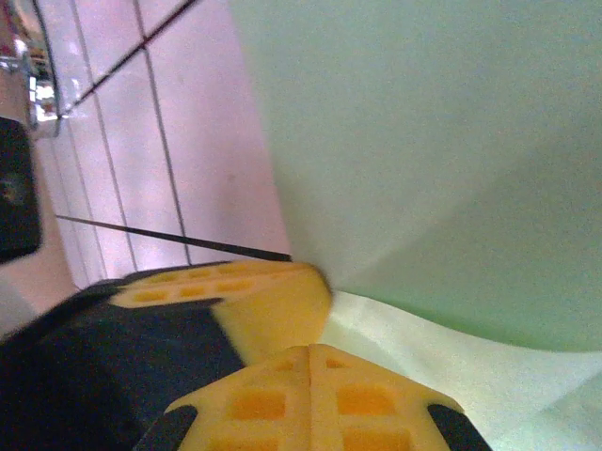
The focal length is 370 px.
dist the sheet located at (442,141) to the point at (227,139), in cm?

8.9 centimeters or so.

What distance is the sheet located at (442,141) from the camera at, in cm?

It's roughly 8.3 centimeters from the lens.

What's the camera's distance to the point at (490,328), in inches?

Looks like 3.3 inches.

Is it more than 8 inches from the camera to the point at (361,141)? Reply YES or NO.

NO.

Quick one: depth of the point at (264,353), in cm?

9.8 centimeters, roughly.

